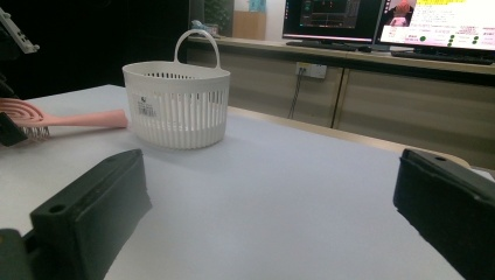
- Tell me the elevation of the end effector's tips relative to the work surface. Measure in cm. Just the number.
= 11.2
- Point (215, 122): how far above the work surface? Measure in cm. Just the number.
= 3.6
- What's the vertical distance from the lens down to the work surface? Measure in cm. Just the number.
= 16.5
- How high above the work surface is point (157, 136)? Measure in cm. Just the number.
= 1.9
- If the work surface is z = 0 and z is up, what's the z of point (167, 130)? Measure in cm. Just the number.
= 3.1
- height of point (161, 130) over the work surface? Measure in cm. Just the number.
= 3.0
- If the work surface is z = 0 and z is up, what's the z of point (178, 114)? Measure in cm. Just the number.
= 5.4
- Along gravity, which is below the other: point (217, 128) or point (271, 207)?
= point (271, 207)
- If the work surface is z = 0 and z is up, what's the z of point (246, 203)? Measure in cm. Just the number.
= 0.0
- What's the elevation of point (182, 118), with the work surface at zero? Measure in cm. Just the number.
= 4.9
